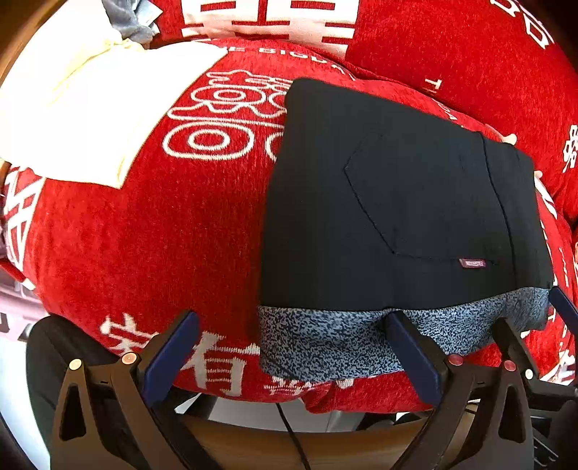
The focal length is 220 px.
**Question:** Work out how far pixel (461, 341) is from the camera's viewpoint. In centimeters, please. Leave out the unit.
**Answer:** 9.8

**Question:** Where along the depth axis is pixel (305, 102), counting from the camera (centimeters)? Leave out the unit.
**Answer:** 13.0

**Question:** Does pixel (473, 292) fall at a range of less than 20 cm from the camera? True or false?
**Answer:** true

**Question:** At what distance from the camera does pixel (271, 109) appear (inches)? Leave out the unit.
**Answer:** 7.4

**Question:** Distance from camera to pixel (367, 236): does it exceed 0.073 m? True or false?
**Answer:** true

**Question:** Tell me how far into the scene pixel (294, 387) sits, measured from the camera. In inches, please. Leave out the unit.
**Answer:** 5.5

